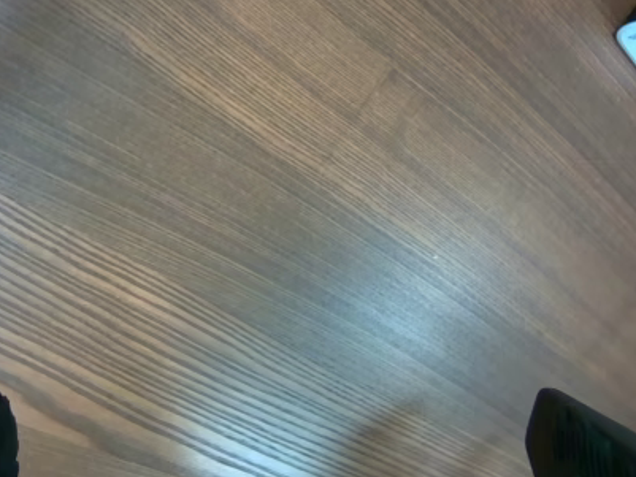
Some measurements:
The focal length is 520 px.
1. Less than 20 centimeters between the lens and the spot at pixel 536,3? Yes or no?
No.
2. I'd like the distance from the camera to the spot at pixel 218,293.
38.7 centimeters.
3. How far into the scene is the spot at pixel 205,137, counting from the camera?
34.8 centimeters.
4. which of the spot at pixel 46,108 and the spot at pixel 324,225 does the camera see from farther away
The spot at pixel 324,225.
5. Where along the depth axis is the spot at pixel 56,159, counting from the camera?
31.7 centimeters.
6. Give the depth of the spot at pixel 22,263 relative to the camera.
32.9 centimeters.
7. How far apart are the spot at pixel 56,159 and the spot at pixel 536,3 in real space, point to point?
37.3 centimeters.
